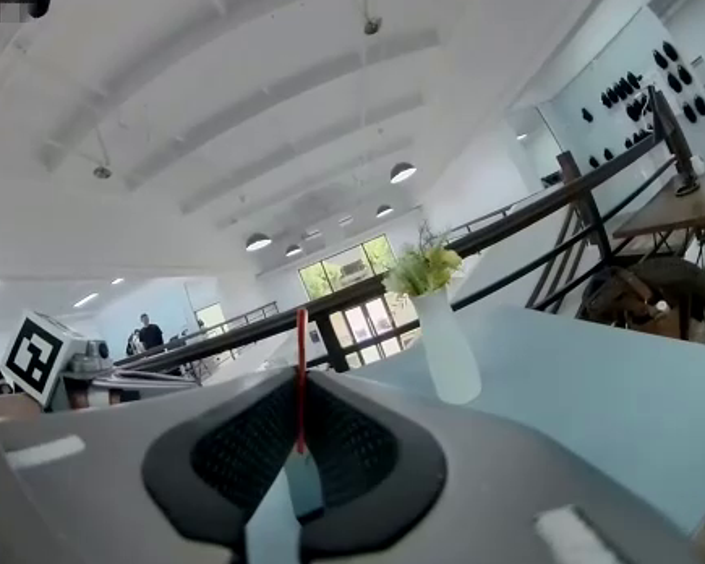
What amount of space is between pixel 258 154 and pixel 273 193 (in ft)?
4.474

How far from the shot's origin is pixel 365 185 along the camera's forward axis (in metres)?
6.397

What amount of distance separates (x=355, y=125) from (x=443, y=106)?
1757 mm

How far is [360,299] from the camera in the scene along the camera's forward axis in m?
0.962

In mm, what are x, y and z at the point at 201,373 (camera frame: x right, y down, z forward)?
(-2780, 1842, 3995)

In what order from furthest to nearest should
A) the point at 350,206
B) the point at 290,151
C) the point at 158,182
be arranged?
the point at 350,206 → the point at 290,151 → the point at 158,182

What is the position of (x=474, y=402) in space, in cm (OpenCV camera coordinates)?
(24.4, 24.0, 45.7)

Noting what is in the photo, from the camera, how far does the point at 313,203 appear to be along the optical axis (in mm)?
6186

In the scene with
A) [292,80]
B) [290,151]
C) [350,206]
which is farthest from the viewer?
[350,206]

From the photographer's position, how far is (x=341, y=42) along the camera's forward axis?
2340 millimetres

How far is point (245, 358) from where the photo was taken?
15.695ft

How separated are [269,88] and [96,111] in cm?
227.6

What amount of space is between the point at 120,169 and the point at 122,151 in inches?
16.31

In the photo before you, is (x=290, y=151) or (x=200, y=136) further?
(x=290, y=151)

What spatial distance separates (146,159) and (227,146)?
1.333 metres

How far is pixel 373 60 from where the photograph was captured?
9.156 feet

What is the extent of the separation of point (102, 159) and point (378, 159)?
557.6 centimetres

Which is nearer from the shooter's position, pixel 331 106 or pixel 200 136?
pixel 200 136

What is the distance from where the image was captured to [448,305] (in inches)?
18.64

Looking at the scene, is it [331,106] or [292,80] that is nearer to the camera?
[292,80]

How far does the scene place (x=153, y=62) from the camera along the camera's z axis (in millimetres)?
1291

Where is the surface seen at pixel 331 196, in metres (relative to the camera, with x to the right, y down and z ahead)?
(-0.520, -2.265, 6.215)

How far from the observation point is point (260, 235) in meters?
4.271
